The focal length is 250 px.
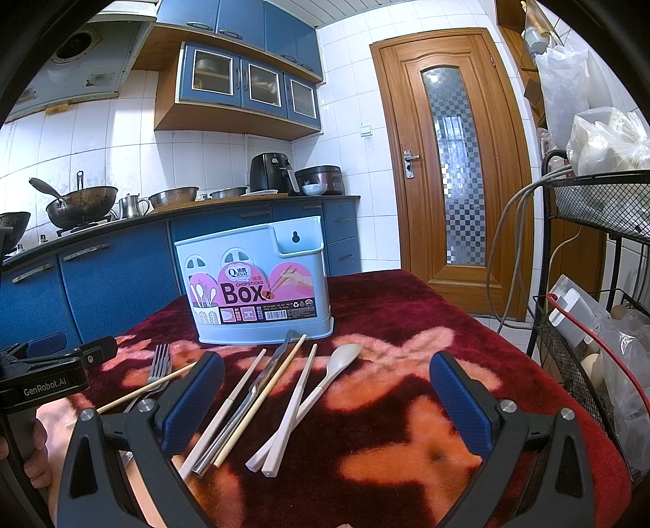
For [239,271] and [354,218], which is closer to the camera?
[239,271]

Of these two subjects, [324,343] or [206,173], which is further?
[206,173]

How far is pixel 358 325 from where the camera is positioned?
317 mm

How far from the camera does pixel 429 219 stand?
1.41m

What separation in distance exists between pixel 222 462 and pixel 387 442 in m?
0.10

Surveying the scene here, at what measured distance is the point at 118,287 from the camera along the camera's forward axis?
0.53 meters

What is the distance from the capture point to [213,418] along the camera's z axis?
152mm

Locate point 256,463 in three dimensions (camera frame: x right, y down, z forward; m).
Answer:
(-0.040, 0.106, 0.113)

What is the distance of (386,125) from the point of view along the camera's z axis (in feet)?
4.42

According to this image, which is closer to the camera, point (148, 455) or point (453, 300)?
point (148, 455)

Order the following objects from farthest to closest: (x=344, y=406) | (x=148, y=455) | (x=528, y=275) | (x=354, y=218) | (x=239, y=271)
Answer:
(x=354, y=218) → (x=528, y=275) → (x=239, y=271) → (x=344, y=406) → (x=148, y=455)

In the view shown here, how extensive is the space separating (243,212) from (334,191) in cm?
76.4

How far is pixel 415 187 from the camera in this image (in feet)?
4.56

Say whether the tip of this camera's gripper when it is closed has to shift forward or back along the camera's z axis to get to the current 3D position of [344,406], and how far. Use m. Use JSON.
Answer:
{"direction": "forward", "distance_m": 0.037}

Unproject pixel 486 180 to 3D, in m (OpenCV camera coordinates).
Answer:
(0.933, -0.585, 1.135)

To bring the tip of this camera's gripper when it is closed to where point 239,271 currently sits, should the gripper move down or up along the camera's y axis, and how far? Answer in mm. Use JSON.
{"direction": "up", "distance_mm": 48}

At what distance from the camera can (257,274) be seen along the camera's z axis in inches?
10.71

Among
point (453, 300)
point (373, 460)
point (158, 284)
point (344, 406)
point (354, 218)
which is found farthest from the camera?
point (354, 218)

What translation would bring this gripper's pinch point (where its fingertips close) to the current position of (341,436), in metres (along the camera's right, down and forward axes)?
(0.009, 0.062, 0.009)

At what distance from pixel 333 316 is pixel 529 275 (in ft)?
4.68

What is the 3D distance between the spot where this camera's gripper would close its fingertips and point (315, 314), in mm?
163

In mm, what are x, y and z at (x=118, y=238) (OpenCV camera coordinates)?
(-589, -124, 519)

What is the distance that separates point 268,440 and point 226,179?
152.0 cm

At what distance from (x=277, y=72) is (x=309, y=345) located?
1.68 meters

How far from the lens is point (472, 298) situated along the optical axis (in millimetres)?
1375

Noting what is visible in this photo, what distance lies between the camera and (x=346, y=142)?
5.066 ft

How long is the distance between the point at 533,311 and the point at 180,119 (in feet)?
7.40
